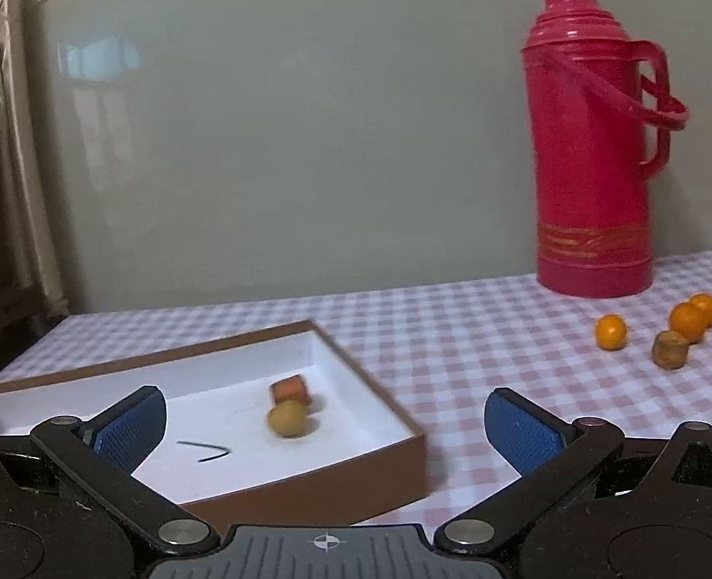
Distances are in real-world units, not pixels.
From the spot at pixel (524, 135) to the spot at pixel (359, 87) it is 229 mm.
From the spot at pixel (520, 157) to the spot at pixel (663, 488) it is 611 mm.
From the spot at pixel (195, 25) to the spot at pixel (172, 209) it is 272 mm.
